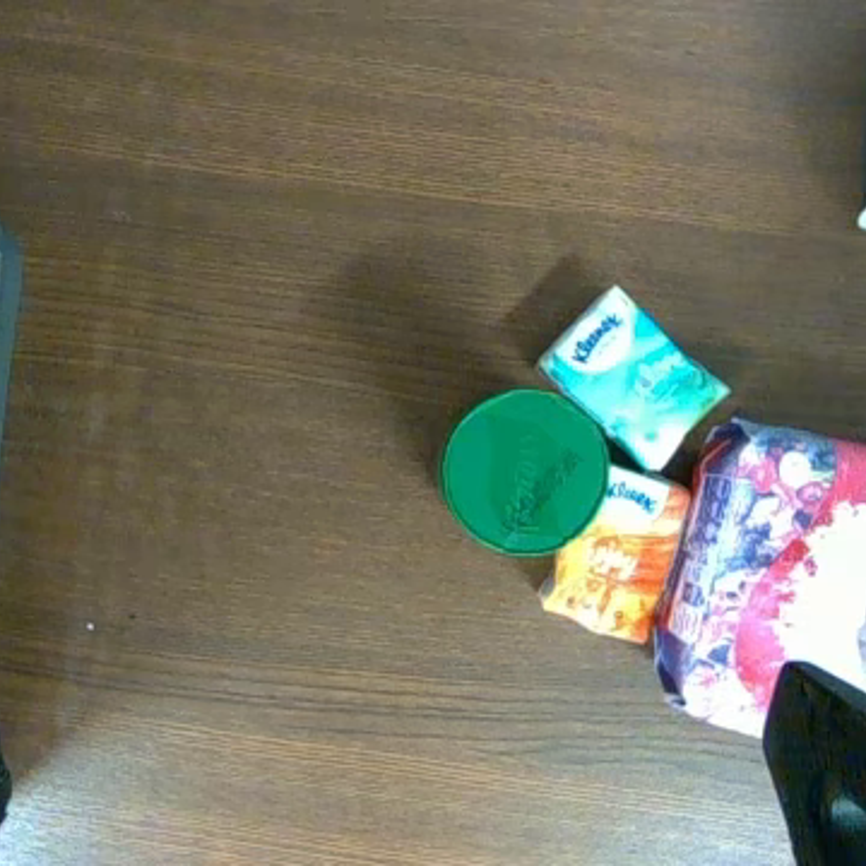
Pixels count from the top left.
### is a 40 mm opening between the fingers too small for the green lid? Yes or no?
Yes.

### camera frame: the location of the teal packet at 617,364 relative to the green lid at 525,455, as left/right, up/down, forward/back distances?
51 mm to the right; 41 mm up; 50 mm forward.

